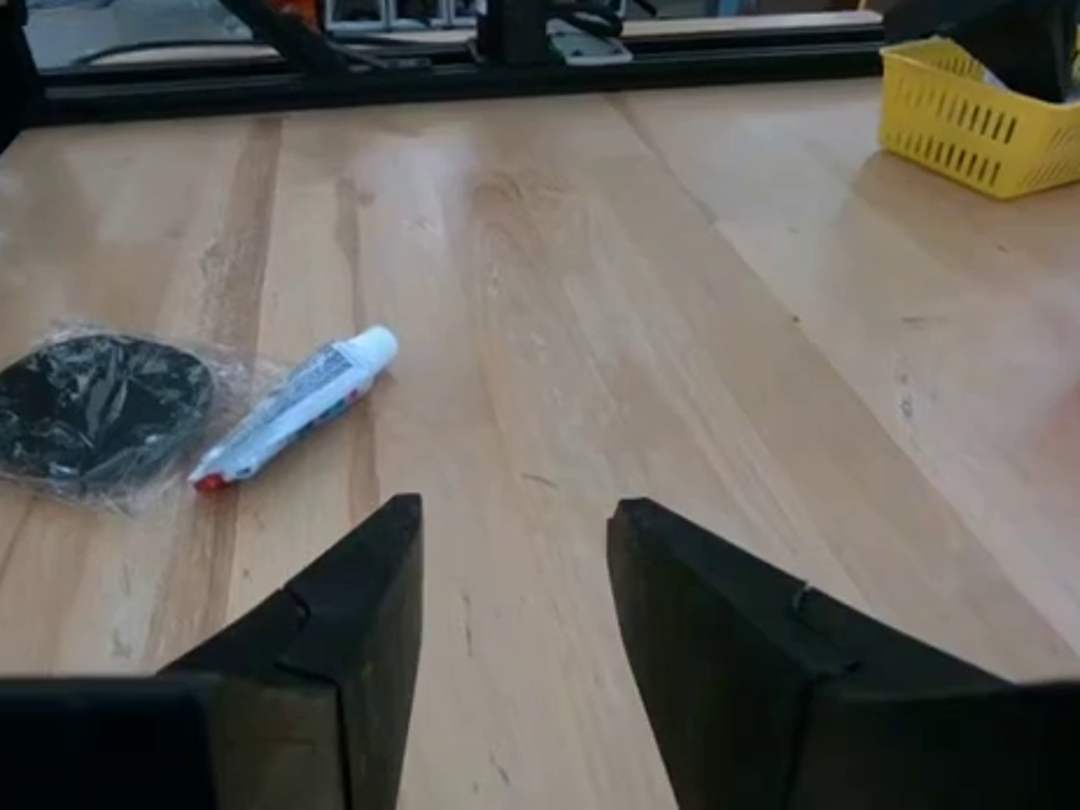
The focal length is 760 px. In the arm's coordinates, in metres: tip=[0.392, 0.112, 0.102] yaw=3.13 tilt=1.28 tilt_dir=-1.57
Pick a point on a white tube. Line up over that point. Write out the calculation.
White tube: at (297, 407)
Where the gripper would land: below the image
Error right in the image ≈ -0.065 m
Error up in the image ≈ 0.131 m
Image right, in the arm's axes = (cos(yaw), sin(yaw)) = (cos(3.13), sin(3.13)) = (-1.000, 0.012)
Image up, in the arm's axes = (-sin(yaw), cos(yaw)) = (-0.012, -1.000)
Move = error right * image right + error up * image up = -0.065 * (-1.000, 0.012) + 0.131 * (-0.012, -1.000) = (0.063, -0.132) m
Target = tip + move = (0.392, 0.112) + (0.063, -0.132) = (0.455, -0.020) m
Length of the move = sqrt(0.063^2 + (-0.132)^2) = 0.146 m
Lined up before moving (within 0.02 m)? 0.146 >= 0.02, so no
